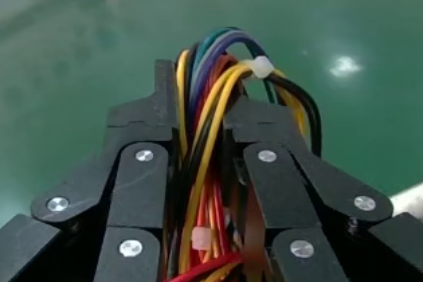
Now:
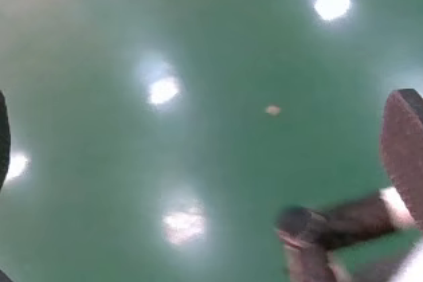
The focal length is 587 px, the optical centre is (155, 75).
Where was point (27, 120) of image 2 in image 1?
out of view
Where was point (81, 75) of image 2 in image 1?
out of view
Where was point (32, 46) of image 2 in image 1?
out of view
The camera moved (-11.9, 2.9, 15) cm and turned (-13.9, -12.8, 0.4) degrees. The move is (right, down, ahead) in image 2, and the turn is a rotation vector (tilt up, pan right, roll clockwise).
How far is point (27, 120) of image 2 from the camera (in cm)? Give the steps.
Match in image 1: out of view, so can't triangulate
Depth by eye: about 268.2 cm
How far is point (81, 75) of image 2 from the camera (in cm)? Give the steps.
Match in image 1: out of view, so can't triangulate
Depth by eye: about 275.2 cm
